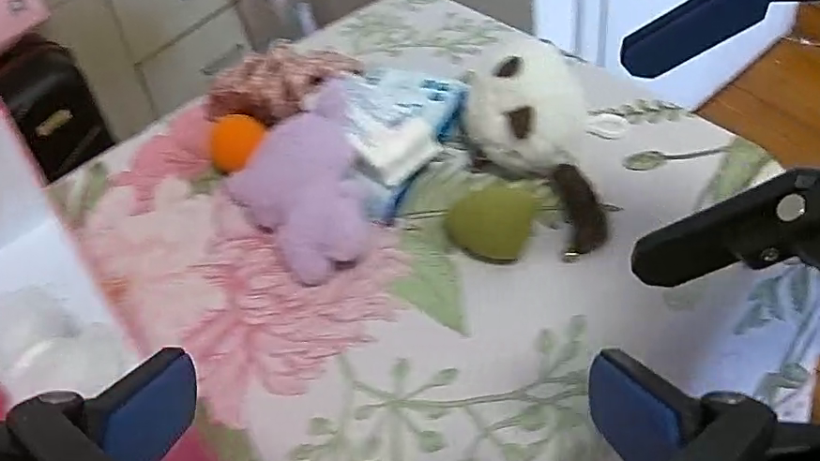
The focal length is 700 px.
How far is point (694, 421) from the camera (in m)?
0.100
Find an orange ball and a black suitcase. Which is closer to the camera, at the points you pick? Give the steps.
Orange ball: pixel (234, 134), depth ≈ 45.1 cm
Black suitcase: pixel (40, 83), depth ≈ 87.3 cm
Compare the depths: 45.1 < 87.3
Closer to the camera: orange ball
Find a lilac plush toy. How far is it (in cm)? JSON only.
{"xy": [296, 189], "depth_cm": 40.1}
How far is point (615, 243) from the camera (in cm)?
39.1
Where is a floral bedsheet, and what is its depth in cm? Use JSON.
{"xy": [405, 401], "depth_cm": 33.9}
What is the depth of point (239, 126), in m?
0.453
